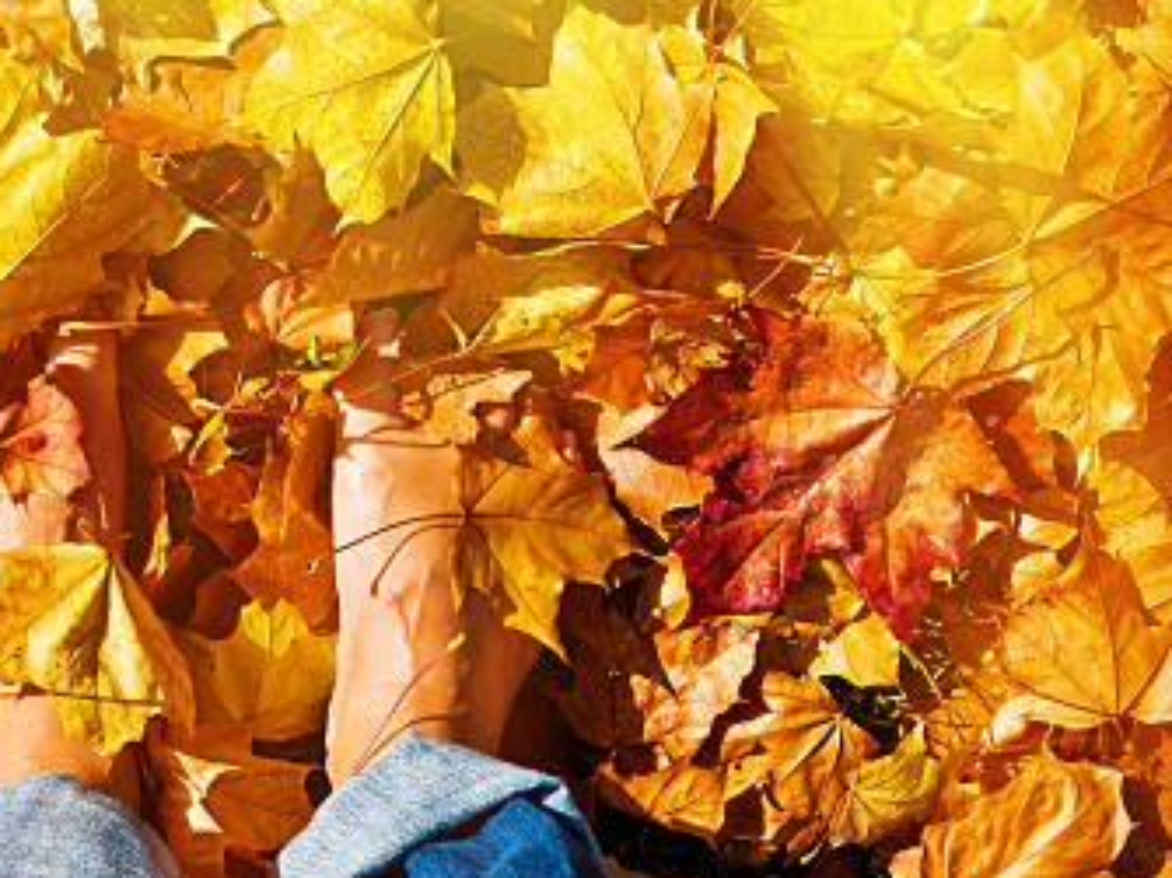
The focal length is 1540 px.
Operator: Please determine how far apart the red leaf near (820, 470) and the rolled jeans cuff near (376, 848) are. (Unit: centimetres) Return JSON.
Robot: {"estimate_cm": 25.5}
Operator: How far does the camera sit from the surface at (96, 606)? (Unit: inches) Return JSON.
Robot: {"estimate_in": 27.8}
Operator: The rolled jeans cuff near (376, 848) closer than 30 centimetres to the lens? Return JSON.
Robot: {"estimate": false}
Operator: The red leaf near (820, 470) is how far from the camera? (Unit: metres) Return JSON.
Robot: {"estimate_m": 0.682}
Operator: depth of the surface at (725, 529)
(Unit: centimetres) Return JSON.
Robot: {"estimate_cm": 68.6}
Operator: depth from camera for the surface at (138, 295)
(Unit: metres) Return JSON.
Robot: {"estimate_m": 0.763}
